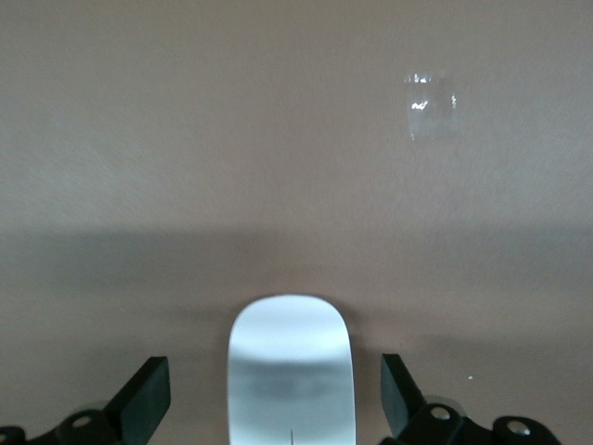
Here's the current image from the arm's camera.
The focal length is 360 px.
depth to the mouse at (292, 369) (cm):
17.7
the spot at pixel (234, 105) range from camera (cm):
18.1
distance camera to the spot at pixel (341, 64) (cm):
17.8
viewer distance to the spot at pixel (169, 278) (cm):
18.7
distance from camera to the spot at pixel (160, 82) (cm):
18.1
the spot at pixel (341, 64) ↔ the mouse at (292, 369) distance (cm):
15.3
